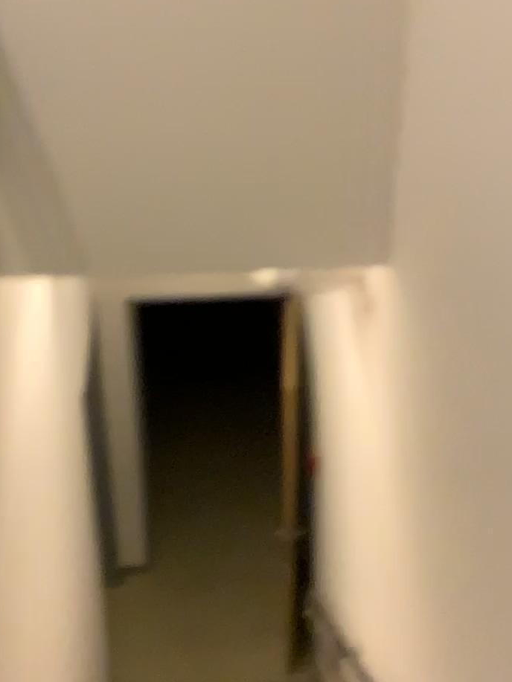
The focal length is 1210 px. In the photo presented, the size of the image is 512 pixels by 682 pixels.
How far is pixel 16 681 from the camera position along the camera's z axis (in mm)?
3831

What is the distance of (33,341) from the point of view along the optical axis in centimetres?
466

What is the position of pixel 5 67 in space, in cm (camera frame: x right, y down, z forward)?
(-68, -74, 325)

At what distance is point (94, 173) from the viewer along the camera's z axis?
3.42m

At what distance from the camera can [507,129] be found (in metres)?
2.06

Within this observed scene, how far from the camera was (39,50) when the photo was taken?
323 cm

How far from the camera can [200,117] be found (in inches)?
132

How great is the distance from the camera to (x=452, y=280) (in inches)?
100

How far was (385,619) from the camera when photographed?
12.0 ft

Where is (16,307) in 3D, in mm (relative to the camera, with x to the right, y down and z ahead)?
(-850, -119, 4257)

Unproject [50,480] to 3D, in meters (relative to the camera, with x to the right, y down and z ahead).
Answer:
(-0.83, 0.56, 4.84)

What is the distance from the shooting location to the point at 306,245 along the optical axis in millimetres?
3552
